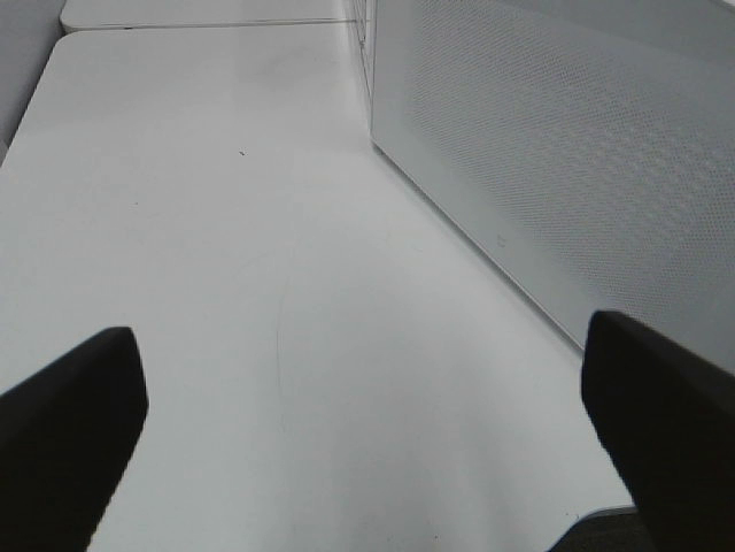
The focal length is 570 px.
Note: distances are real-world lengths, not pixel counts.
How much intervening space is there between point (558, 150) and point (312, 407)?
226 mm

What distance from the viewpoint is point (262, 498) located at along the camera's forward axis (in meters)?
0.343

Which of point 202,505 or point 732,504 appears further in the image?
point 202,505

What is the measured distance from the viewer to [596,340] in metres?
0.117

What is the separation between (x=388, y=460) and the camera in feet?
1.175

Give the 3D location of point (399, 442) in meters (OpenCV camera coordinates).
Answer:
(0.022, 0.123, 0.365)

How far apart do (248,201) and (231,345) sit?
0.144m

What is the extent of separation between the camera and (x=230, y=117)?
1.885ft

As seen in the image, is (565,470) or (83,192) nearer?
(565,470)

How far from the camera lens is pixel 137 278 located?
1.459 ft

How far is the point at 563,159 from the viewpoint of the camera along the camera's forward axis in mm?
334

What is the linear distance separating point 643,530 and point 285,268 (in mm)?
297

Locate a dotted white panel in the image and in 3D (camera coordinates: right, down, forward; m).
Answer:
[552,150], at (0.111, -0.060, 0.338)

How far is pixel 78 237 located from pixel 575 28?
40.1cm

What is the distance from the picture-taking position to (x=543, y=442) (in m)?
0.367

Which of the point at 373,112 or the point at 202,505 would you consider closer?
the point at 202,505

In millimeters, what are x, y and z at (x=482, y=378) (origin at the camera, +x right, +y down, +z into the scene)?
(82, 89, 395)

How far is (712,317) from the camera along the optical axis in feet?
0.953
